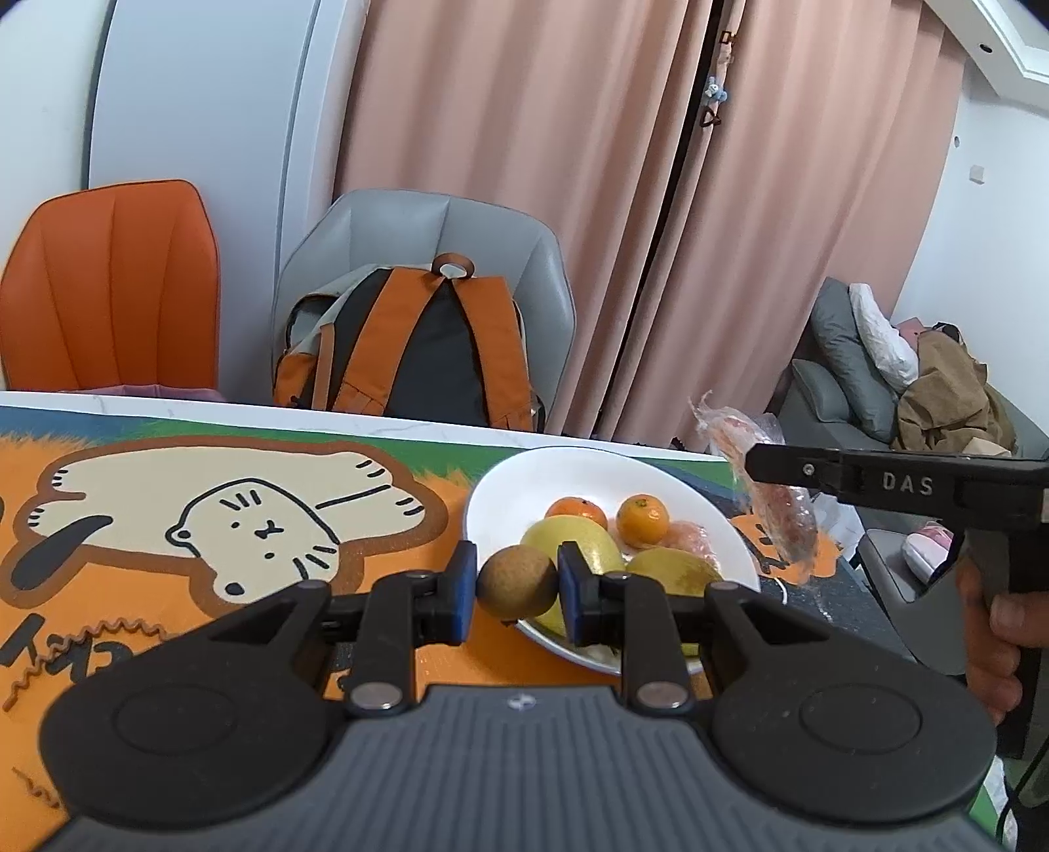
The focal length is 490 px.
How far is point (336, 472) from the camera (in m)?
0.36
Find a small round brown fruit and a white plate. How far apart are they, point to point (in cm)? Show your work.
Small round brown fruit: at (518, 578), depth ≈ 12.9 cm
White plate: at (518, 489), depth ≈ 34.5 cm
Difference across the image ≈ 0.1 cm
Depth difference = 34.5 − 12.9 = 21.6 cm
Distance = √(difference across the image² + depth difference²) = √(0.1² + 21.6²) = 21.6 cm
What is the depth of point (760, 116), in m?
1.21
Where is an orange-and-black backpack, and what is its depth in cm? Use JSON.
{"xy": [413, 344], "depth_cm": 63.8}
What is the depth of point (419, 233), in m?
0.74
